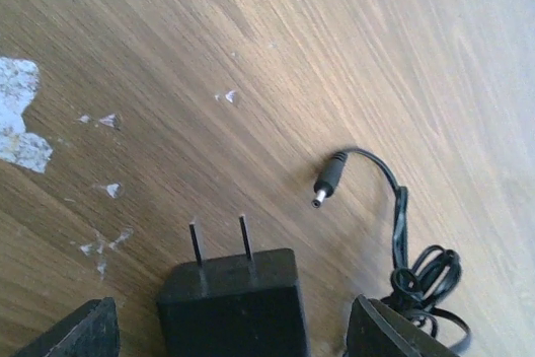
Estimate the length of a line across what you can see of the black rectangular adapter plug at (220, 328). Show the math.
Actual size ≈ 3.2 cm
Endpoints: (164, 337), (303, 315)
Apparent size = √((303 - 164)² + (337 - 315)²) = 141 px
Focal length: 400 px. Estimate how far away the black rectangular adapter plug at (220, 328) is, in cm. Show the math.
Distance from the camera = focal length × actual size / apparent size = 400 × 3.2 / 141 = 9.1 cm
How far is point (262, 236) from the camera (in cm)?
14.0
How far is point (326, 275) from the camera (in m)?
0.17
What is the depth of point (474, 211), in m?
0.28
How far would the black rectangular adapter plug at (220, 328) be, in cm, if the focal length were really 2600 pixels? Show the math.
Distance from the camera = focal length × actual size / apparent size = 2600 × 3.2 / 141 = 59.0 cm
